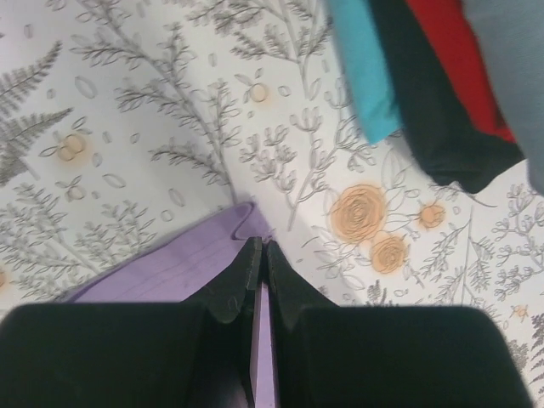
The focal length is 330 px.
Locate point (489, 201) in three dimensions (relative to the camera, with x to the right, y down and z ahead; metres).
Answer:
(0.159, -0.004, 0.234)

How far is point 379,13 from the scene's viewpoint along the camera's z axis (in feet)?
0.500

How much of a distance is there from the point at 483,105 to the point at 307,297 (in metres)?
0.127

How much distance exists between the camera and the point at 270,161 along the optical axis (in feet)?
0.609

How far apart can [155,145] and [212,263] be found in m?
0.073

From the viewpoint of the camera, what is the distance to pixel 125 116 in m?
0.161

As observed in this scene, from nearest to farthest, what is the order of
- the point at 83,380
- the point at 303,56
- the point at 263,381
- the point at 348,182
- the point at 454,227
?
the point at 83,380 < the point at 263,381 < the point at 303,56 < the point at 348,182 < the point at 454,227

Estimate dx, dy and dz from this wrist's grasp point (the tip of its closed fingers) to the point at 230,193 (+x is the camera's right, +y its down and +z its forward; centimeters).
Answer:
(-1.8, -2.6, 3.6)

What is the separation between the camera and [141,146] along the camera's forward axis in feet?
0.546

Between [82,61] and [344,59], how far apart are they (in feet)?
0.417

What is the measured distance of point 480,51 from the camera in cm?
12.6

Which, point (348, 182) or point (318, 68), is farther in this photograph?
point (348, 182)

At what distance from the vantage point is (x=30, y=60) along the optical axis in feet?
0.474

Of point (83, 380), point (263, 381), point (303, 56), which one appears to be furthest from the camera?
point (303, 56)

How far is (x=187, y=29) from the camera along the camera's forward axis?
0.156 m

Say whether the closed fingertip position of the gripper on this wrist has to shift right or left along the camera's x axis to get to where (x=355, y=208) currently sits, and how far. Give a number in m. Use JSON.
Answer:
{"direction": "right", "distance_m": 0.058}

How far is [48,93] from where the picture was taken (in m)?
0.150

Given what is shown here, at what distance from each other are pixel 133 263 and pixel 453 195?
0.208 metres

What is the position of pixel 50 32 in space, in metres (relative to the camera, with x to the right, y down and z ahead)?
(-0.094, -0.076, 0.143)

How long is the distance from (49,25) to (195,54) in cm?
6.3

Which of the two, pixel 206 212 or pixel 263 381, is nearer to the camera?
pixel 263 381

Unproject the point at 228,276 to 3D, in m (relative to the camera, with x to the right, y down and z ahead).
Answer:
(-0.011, 0.020, 0.098)

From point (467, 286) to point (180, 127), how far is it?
239 millimetres

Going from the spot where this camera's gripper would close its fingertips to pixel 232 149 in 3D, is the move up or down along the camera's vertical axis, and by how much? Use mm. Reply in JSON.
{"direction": "up", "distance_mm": 49}

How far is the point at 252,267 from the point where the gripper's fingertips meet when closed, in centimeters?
4.3

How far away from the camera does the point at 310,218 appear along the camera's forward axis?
20.2 centimetres
